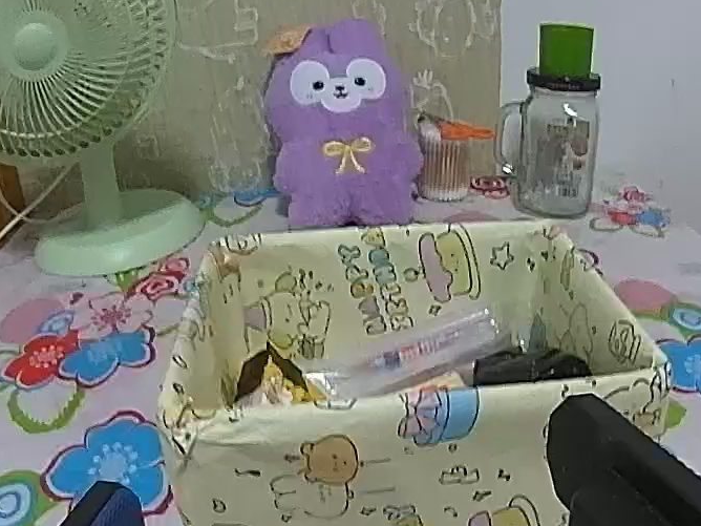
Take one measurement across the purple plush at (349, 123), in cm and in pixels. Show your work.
Actual span ≈ 12.8 cm
Opposite edges: (274, 132), (408, 117)
Span in pixels = √((408 − 274)² + (132 − 117)²) = 135 px
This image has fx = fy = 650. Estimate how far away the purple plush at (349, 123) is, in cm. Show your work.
Distance = focal length × actual span ÷ span in pixels = 650 × 12.8 ÷ 135 = 61.6 cm
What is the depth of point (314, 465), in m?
0.22
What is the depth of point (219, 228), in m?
0.61
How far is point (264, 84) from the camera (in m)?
0.65
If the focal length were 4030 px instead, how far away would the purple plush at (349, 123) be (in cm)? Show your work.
Distance = focal length × actual span ÷ span in pixels = 4030 × 12.8 ÷ 135 = 382.1 cm
